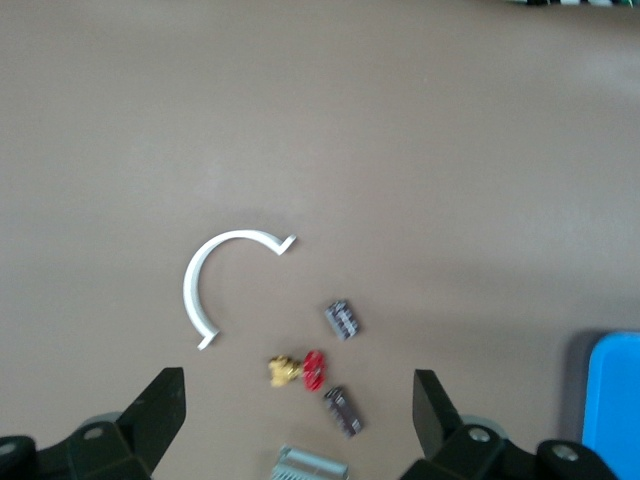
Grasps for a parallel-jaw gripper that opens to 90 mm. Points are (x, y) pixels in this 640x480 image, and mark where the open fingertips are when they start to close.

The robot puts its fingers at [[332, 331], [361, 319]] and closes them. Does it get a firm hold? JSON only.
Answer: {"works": true}

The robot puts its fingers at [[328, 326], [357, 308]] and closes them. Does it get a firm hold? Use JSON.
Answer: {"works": true}

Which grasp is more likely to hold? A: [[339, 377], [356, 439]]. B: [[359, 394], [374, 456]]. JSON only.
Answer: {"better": "A", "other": "slips"}

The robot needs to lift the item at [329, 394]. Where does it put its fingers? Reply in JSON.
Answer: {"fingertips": [[330, 416], [357, 400]]}

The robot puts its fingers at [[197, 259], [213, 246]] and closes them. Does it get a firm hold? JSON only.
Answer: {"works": false, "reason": "too_narrow"}

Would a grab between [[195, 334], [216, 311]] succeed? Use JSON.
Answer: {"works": true}

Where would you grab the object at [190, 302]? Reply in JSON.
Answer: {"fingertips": [[197, 245], [213, 259]]}

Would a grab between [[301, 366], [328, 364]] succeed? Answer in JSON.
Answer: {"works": true}

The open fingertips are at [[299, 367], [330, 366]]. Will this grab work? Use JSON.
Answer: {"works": true}

